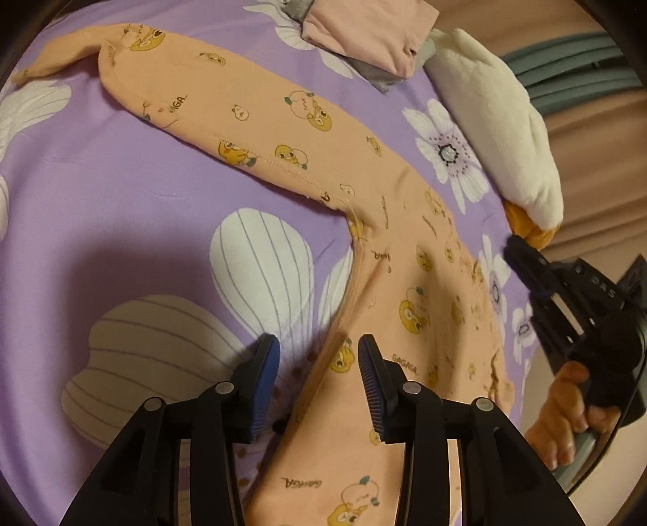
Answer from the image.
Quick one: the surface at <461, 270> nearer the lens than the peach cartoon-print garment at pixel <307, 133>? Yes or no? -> no
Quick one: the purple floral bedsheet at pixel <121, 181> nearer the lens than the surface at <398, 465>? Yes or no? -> yes
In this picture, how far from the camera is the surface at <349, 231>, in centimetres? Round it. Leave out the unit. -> 17
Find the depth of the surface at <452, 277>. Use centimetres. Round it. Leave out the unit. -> 27
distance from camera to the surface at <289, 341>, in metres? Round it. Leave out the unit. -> 0.12
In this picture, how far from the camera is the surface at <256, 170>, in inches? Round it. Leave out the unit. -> 5
